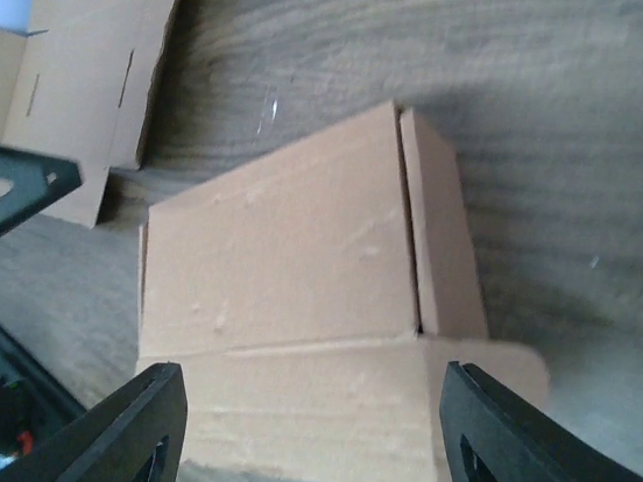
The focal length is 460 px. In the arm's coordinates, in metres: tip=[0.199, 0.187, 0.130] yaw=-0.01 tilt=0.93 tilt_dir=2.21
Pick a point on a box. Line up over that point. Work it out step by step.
Box: at (310, 292)
Where the gripper would land: (442, 374)
Error right in the picture ≈ -0.055 m
Error up in the picture ≈ 0.030 m
Picture right, in the arm's axes = (cos(yaw), sin(yaw)) = (cos(-0.01), sin(-0.01)) = (1.000, -0.010)
Picture up, in the arm's axes = (-sin(yaw), cos(yaw)) = (0.010, 1.000)
Move = error right × picture right + error up × picture up = -0.055 × (1.000, -0.010) + 0.030 × (0.010, 1.000) = (-0.055, 0.031) m
Target = tip + move = (0.199, 0.187) + (-0.055, 0.031) = (0.144, 0.218) m
Distance to move = √((-0.055)² + 0.031²) = 0.063 m
Already lined up (within 0.02 m)? 0.063 ≥ 0.02, so no
